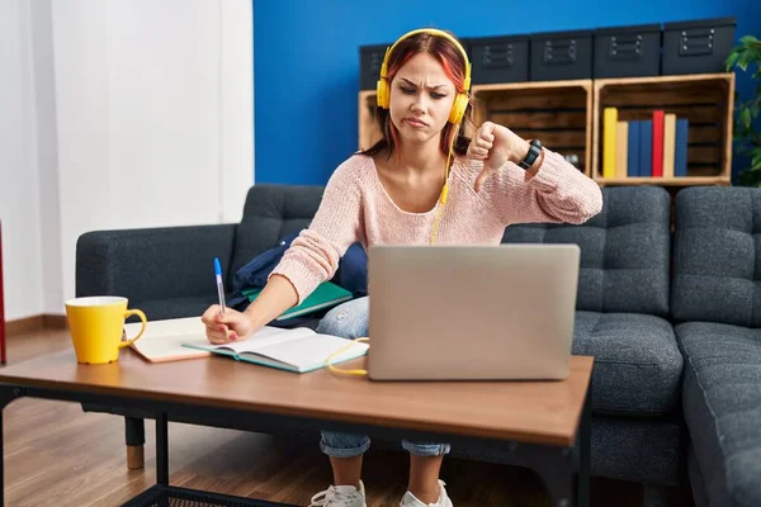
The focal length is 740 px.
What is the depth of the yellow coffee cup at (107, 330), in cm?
96.3
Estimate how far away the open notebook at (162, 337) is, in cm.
109.6
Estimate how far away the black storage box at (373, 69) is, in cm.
348.8
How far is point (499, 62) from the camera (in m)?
3.309
